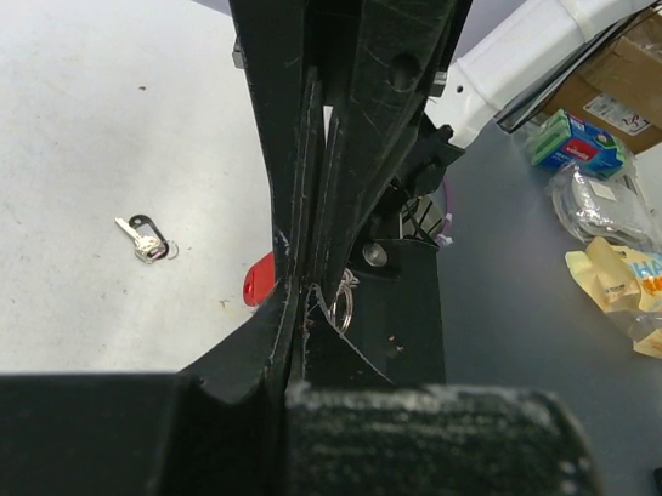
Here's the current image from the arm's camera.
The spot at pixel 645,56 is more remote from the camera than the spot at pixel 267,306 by 65 centimetres.
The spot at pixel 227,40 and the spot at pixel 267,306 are 58 centimetres apart.
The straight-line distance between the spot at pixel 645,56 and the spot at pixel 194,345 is 82 centimetres.
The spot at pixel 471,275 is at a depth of 59 centimetres.
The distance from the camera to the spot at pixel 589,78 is 82 centimetres.
